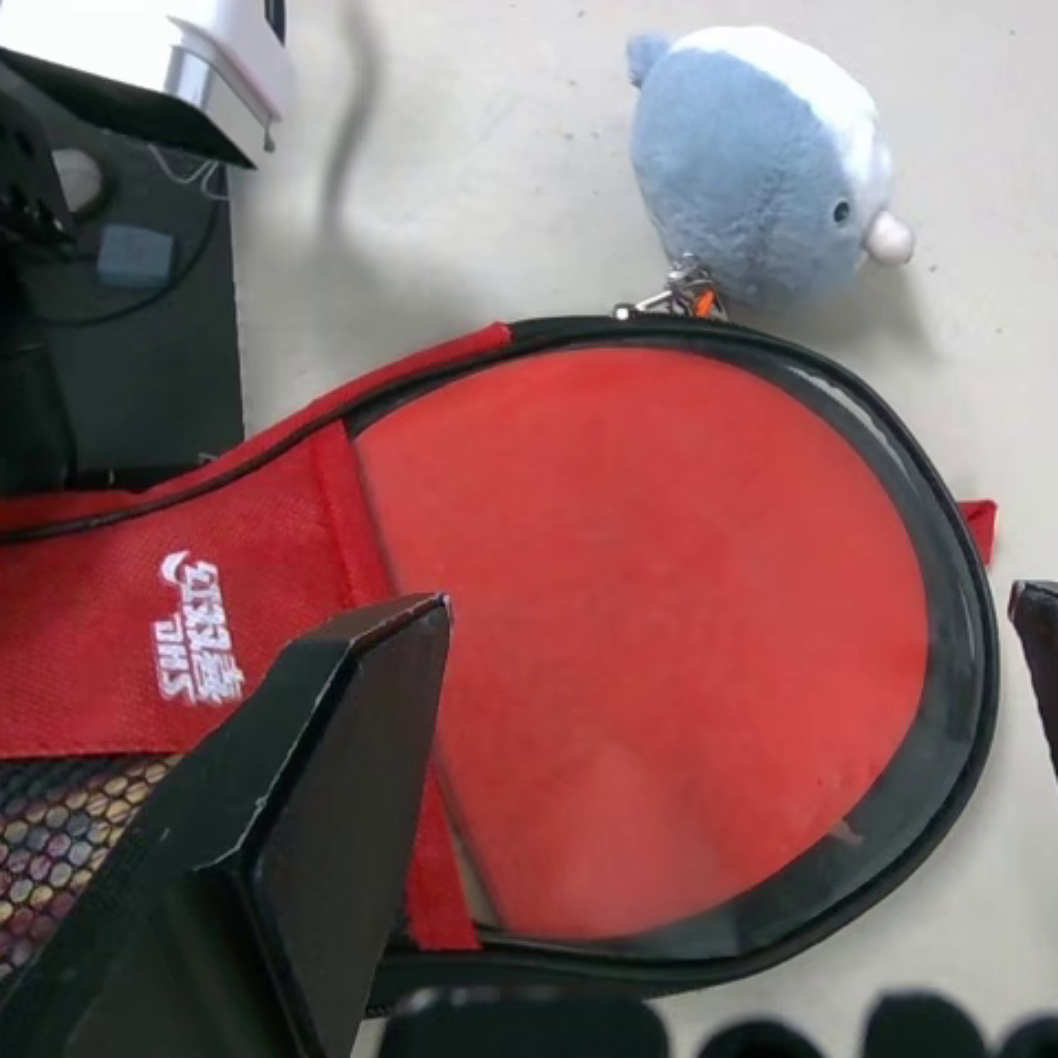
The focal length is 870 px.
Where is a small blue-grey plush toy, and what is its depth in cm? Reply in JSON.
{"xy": [761, 155], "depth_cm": 22.4}
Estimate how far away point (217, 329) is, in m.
0.241
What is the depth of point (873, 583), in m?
0.225
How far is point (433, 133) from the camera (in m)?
0.283
